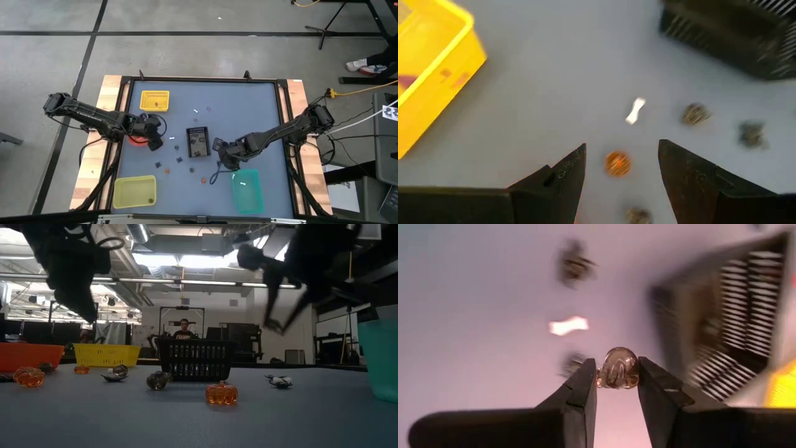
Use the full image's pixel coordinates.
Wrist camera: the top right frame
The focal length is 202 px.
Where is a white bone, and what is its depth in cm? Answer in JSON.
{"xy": [635, 111], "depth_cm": 19.8}
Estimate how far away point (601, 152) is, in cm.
19.4
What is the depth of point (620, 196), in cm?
18.7
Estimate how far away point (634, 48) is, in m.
0.217
